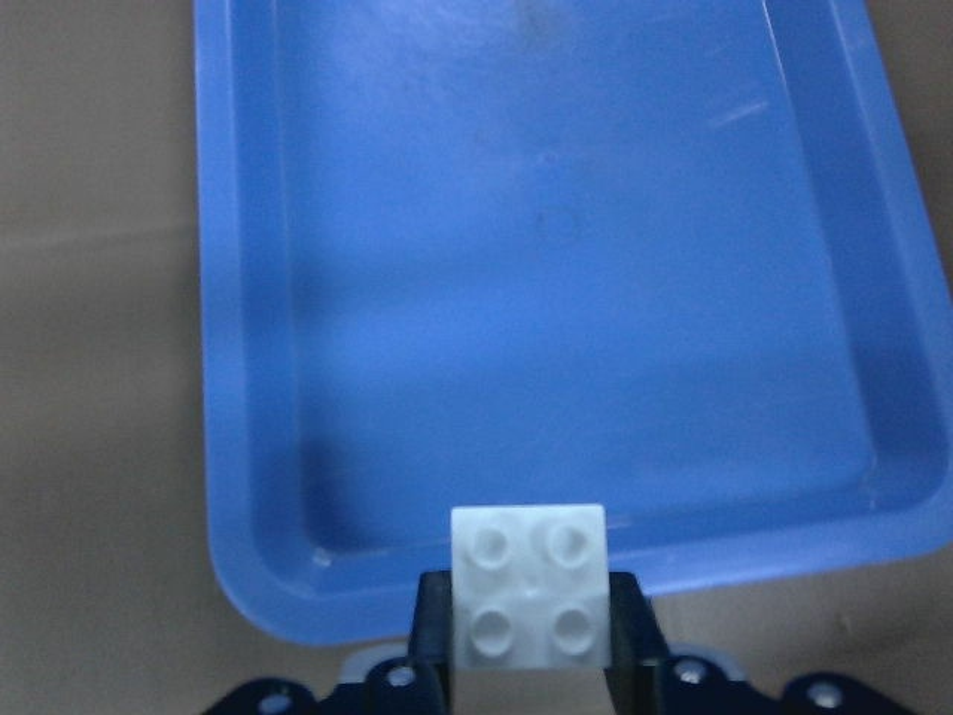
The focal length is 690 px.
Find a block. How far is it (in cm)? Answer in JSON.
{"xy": [530, 565], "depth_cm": 14.6}
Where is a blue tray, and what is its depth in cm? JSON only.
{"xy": [538, 249], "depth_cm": 24.0}
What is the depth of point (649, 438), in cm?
22.5
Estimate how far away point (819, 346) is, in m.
0.23
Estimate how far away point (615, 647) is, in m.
0.13
